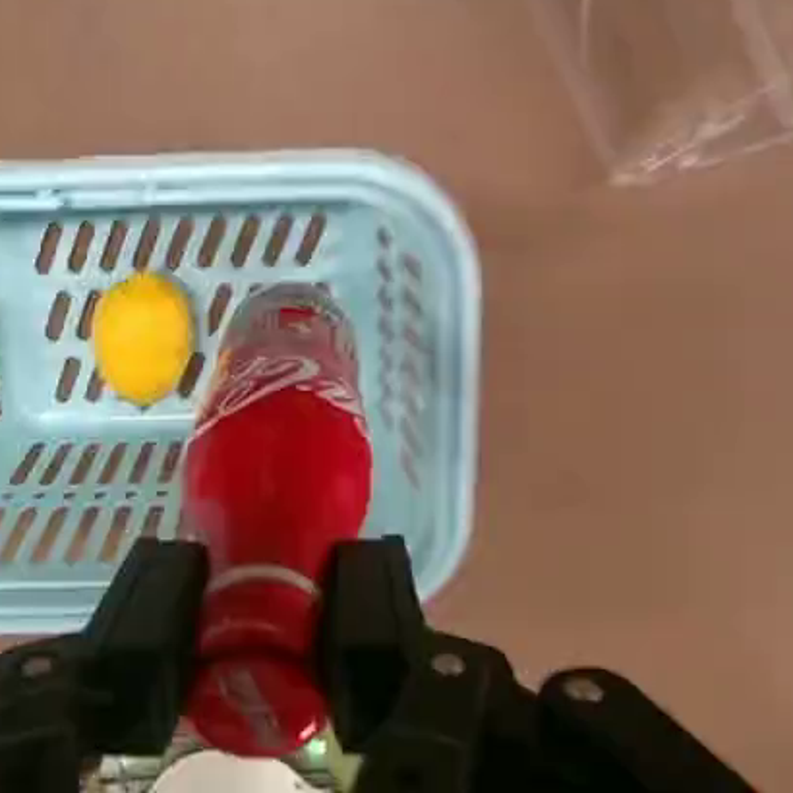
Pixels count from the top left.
Planning a pinch grasp on the yellow fruit: how wide is it in cm? Just the number.
6.2
Please report the distance between the lens and the yellow fruit. Give it in cm. Just the number.
45.9
